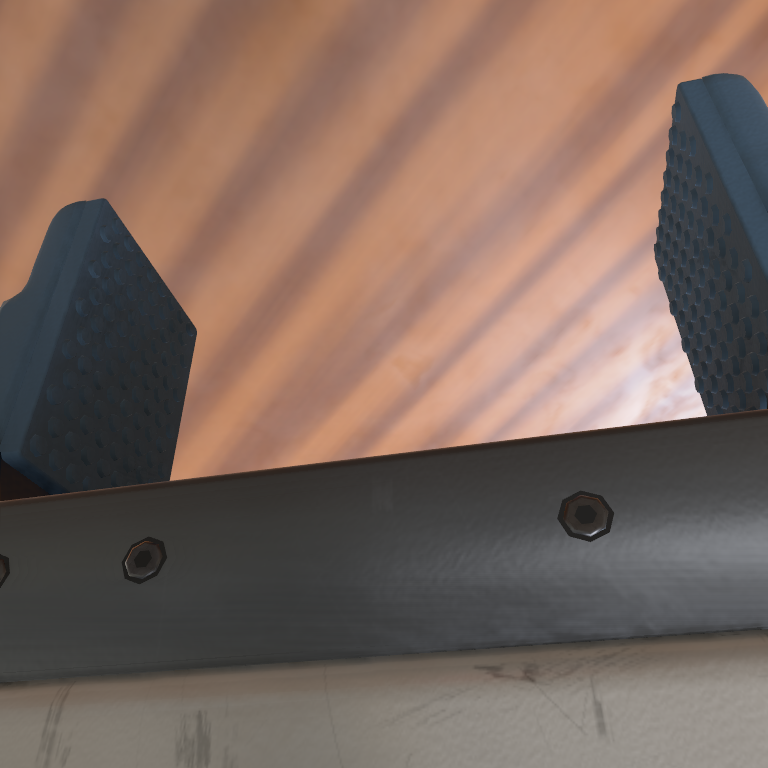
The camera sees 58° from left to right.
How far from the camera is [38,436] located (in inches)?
3.73

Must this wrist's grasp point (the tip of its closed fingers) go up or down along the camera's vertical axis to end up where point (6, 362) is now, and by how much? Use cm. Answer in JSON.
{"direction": "down", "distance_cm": 2.6}

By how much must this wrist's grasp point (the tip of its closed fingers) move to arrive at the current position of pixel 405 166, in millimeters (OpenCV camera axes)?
(7, -63, 164)

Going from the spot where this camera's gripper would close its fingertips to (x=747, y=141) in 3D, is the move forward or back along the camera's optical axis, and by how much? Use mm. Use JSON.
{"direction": "back", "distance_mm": 35}

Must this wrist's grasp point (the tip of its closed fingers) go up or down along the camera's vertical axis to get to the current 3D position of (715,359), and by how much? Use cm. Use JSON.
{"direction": "down", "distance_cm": 2.5}

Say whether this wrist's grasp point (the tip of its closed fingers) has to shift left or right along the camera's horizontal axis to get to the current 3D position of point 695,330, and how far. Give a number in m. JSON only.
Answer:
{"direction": "right", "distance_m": 0.049}

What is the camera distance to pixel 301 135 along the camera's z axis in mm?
273

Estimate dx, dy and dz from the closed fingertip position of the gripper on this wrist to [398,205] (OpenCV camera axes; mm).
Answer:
(4, -49, 175)

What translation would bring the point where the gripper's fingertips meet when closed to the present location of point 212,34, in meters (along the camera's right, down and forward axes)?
(-0.062, -0.093, 0.114)

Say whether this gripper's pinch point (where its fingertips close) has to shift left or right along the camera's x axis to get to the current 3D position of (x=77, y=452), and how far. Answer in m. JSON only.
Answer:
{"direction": "left", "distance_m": 0.048}

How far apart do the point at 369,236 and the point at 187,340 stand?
179 millimetres

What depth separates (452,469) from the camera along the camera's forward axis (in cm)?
6.8

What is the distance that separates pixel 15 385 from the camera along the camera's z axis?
0.320 ft

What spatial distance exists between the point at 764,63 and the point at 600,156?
7.8 cm

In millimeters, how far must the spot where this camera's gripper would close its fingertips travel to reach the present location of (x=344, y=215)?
179

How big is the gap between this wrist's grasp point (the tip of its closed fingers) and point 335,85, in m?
0.161

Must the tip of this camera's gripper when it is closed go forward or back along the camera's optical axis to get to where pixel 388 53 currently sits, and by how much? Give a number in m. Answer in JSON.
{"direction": "forward", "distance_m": 0.133}

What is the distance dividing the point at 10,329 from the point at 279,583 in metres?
0.067

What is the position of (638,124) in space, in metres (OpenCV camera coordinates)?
(0.112, -0.114, 0.305)

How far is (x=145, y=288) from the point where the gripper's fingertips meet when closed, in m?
0.048
